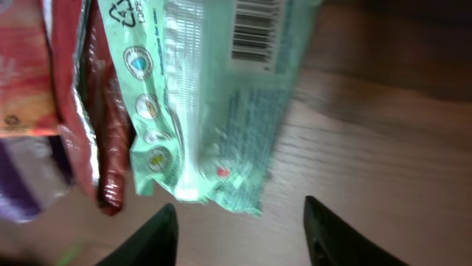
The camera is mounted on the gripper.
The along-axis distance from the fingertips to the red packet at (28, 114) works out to 1.1 in.
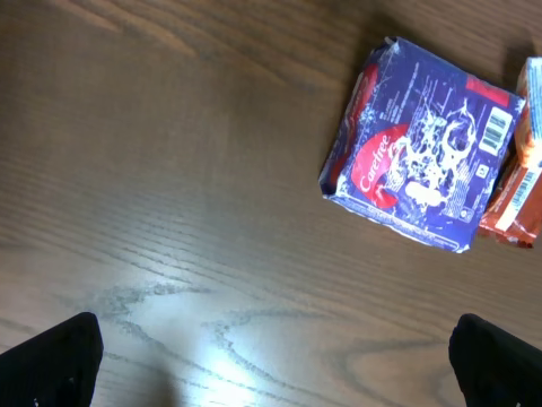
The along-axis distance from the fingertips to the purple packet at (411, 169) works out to 6.8 in.
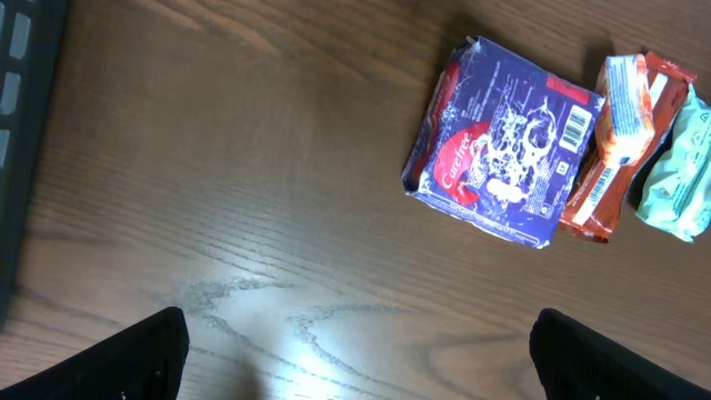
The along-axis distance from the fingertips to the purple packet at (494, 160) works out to 6.8 in.
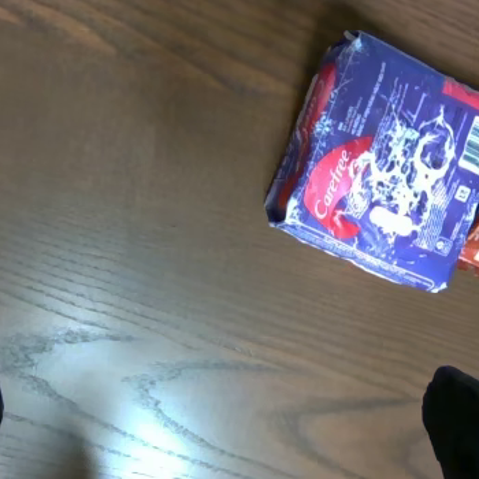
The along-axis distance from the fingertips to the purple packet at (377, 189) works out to 6.8 in.
